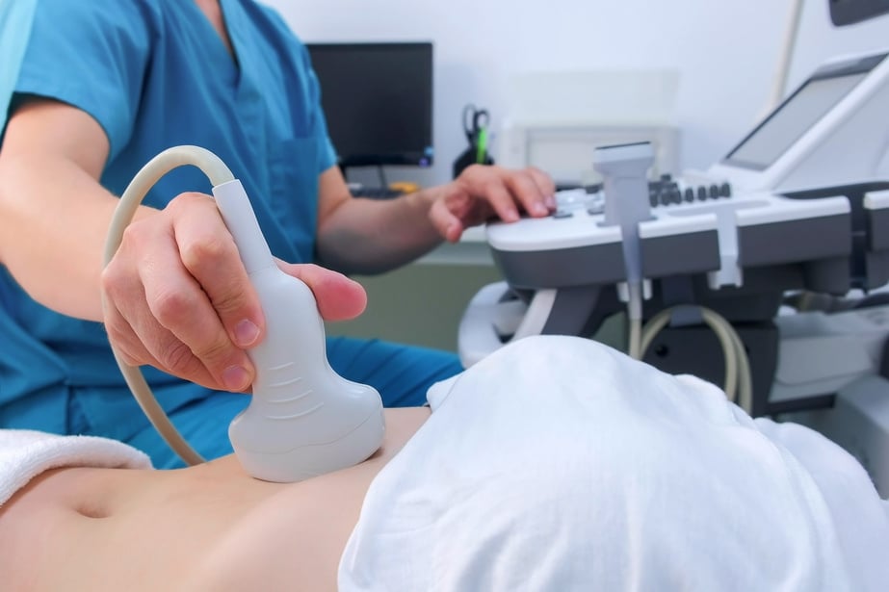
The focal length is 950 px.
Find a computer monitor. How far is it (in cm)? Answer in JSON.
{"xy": [377, 101], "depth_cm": 212.0}
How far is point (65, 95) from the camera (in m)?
1.02
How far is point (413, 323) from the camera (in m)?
1.92
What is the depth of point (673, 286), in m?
1.08
